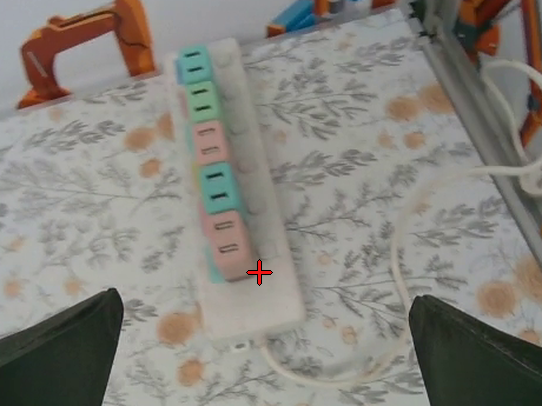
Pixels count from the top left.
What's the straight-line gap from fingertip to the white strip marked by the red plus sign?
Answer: About 8.3 inches.
